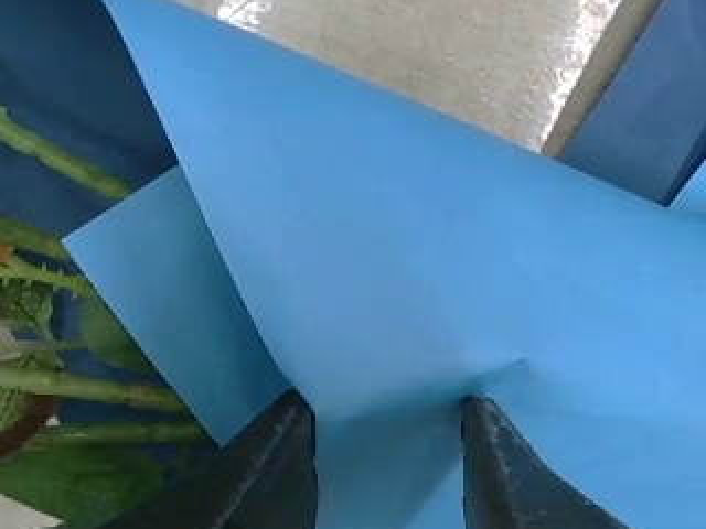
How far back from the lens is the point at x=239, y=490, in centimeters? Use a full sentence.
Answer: The point at x=239, y=490 has a depth from the camera of 9.9 cm.
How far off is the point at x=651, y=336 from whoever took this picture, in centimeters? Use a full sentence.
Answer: Measured from the camera, the point at x=651, y=336 is 16.1 cm away.
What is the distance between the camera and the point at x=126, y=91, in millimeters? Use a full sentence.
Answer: Relative to the camera, the point at x=126, y=91 sits at a depth of 197 mm.
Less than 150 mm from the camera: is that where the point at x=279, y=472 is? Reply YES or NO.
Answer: YES
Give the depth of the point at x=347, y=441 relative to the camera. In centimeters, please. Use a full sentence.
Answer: The depth of the point at x=347, y=441 is 14.8 cm.
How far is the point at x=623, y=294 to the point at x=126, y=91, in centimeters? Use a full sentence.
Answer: As the crow flies, the point at x=623, y=294 to the point at x=126, y=91 is 11.6 cm.
